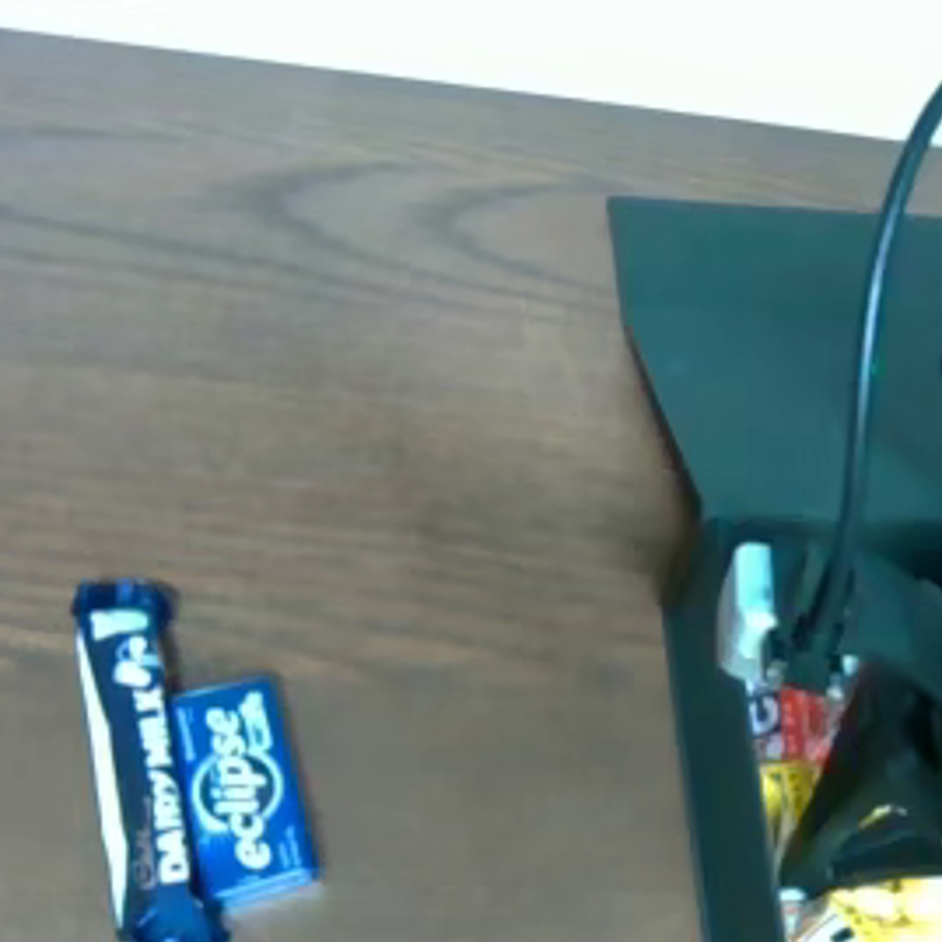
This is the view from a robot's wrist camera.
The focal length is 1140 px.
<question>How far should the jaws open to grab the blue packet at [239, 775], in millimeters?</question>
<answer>Best guess: 37 millimeters.</answer>
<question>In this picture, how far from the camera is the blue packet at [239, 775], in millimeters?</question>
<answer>Around 412 millimeters.</answer>
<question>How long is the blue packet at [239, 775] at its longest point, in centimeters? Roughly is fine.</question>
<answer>Approximately 8 centimeters.</answer>
